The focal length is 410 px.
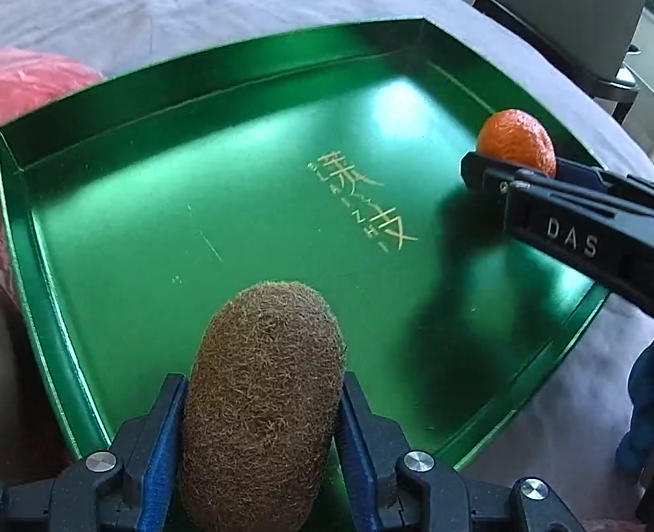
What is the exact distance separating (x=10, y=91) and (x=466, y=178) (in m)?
0.232

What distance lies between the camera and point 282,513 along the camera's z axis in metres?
0.085

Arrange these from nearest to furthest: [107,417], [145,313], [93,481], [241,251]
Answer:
[93,481] < [107,417] < [145,313] < [241,251]

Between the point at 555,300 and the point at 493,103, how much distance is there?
14.9cm

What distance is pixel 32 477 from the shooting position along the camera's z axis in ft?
0.303

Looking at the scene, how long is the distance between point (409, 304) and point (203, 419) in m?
0.102

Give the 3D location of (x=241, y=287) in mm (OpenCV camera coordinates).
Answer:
(-33, 9, 156)

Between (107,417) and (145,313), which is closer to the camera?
(107,417)

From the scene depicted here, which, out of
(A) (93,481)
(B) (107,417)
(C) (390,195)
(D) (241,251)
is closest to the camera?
(A) (93,481)

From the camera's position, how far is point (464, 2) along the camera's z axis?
0.444m

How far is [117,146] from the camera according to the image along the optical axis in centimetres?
18.1

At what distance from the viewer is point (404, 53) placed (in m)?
0.280

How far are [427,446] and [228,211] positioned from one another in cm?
12.7

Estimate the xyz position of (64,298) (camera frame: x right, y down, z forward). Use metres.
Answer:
(-0.104, 0.013, 0.138)

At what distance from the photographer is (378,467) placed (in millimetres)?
75

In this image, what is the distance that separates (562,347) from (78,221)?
0.211 metres

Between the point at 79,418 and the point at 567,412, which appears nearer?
the point at 79,418

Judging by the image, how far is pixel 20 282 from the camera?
0.108 m

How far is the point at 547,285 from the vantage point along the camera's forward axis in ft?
0.601

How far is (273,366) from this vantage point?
0.095 metres

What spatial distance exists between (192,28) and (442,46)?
0.184 m

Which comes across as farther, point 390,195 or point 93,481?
point 390,195

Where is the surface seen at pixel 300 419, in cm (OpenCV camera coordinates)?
(-0.6, 3.7, 9.2)
